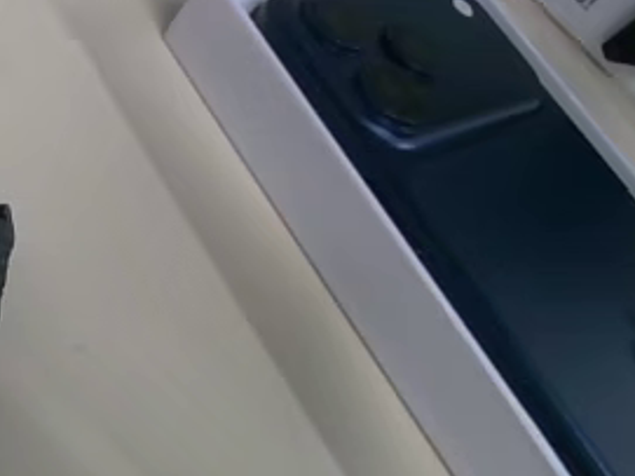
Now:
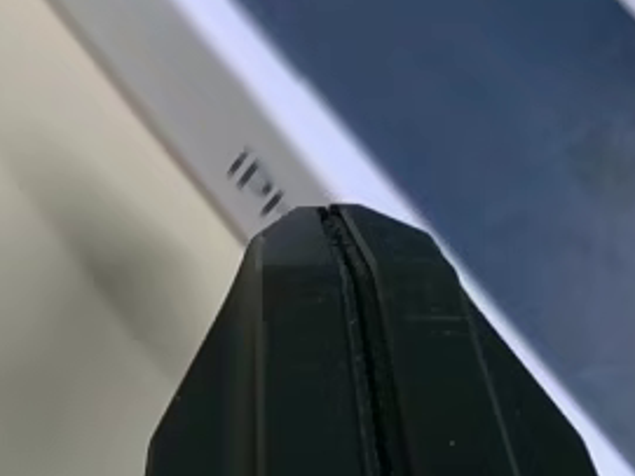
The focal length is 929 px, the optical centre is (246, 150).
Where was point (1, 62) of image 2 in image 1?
[120, 194]
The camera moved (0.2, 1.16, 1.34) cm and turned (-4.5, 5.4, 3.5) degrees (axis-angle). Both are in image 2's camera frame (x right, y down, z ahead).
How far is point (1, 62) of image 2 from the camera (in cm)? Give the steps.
Match in image 1: (120, 194)
Lens distortion: small
Corrected for the turn = (120, 194) rotated by (4.5, -5.4, -3.5) degrees = (30, 132)
Shift in y = 132 - 62 = 70 px
Pixels from centre = 132 - 150 = -18 px
Depth = (focal length * move down - pixels from centre * move ahead) / shift = (929 * 1.16 - (-18) * 1.34) / 70 = (1077.64 - (-24.12)) / 70 = 1101.76 / 70 = 15.7 cm
